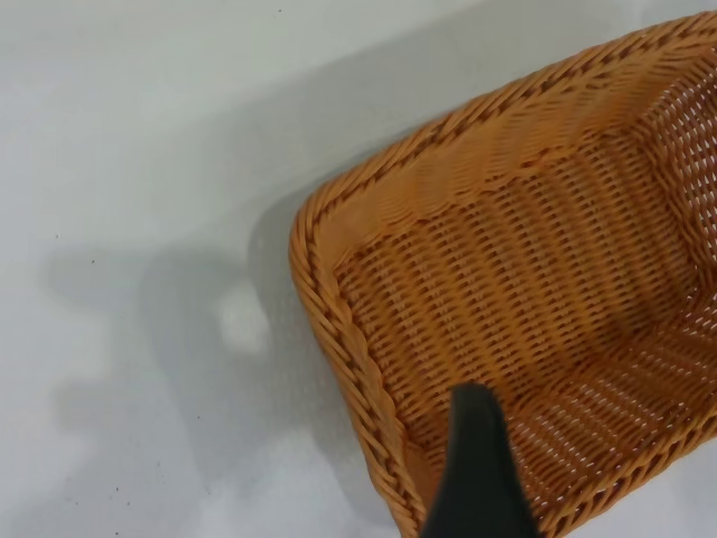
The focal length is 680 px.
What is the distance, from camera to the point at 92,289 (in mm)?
371

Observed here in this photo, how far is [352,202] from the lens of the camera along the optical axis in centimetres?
31.9

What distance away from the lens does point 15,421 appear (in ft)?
1.172

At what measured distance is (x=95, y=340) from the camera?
1.214ft

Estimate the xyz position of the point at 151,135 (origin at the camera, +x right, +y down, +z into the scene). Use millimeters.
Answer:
(-119, -79, 383)

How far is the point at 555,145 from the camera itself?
42.4 centimetres

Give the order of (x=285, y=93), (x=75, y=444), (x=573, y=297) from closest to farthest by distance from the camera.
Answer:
(x=75, y=444)
(x=285, y=93)
(x=573, y=297)

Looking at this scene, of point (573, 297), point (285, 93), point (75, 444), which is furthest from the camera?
point (573, 297)

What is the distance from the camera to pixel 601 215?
1.451 feet

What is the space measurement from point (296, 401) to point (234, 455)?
4.5 centimetres

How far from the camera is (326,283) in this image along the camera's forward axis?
31.0 cm

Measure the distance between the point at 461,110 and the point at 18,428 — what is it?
10.93 inches

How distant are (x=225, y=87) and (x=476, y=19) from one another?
0.547 ft

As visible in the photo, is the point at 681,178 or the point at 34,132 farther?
the point at 681,178

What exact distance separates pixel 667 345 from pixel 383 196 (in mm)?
215

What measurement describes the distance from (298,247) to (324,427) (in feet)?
0.449

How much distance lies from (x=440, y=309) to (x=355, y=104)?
0.134 metres

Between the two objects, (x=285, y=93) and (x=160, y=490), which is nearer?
(x=160, y=490)

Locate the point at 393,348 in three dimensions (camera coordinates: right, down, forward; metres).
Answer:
(0.016, 0.042, 0.401)

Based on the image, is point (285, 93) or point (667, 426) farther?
point (285, 93)

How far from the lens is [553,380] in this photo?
426 millimetres

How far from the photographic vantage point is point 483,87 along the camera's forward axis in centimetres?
43.8

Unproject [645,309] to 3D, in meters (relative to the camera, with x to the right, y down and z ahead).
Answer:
(0.181, 0.021, 0.447)
